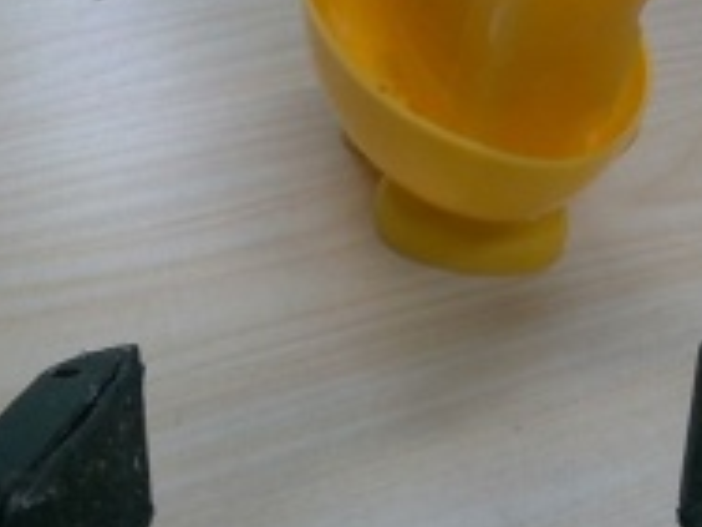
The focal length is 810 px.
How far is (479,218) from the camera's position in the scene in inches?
7.78

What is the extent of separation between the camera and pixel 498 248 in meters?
0.204

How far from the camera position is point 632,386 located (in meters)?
0.190

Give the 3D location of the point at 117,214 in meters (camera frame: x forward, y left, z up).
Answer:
(0.219, 0.063, 0.013)

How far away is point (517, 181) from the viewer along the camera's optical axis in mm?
171

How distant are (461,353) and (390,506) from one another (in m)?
0.045

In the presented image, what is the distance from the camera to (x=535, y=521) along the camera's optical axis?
16.3cm

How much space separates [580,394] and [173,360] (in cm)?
9.5

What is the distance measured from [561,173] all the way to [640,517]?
0.074 m

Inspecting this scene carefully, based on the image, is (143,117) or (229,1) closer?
(143,117)

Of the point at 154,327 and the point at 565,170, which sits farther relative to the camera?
the point at 154,327

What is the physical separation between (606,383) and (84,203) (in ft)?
0.472

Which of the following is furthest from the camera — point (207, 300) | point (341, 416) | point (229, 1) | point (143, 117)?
point (229, 1)

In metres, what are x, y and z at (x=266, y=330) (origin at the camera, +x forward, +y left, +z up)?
(0.194, 0.020, -0.016)

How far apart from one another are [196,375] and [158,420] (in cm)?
1.4

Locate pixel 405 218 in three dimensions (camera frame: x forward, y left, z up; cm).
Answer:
(20.7, -1.4, 1.1)

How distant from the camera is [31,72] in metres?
0.262

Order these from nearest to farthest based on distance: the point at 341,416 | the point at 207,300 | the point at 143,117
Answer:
the point at 341,416 → the point at 207,300 → the point at 143,117

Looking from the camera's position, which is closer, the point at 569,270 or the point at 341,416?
the point at 341,416

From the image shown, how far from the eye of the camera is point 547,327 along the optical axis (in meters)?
0.201

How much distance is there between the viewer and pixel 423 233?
0.674 feet

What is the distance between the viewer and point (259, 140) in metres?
0.246
